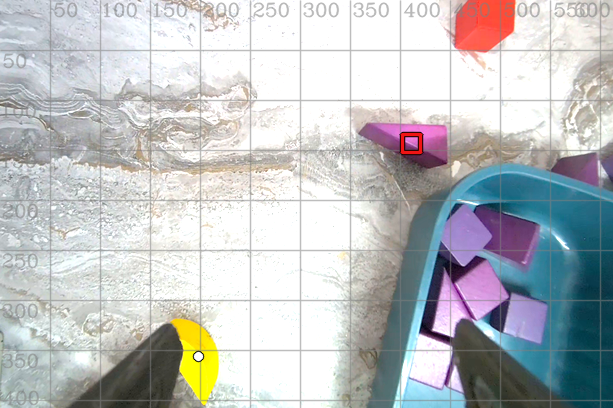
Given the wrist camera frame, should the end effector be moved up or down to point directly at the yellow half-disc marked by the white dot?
down
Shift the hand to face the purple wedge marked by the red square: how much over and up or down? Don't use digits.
right: seven centimetres and up: two centimetres
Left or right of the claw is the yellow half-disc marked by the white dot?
left
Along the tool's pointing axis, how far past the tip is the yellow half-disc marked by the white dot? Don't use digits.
five centimetres
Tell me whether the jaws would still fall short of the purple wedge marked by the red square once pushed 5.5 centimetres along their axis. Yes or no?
yes
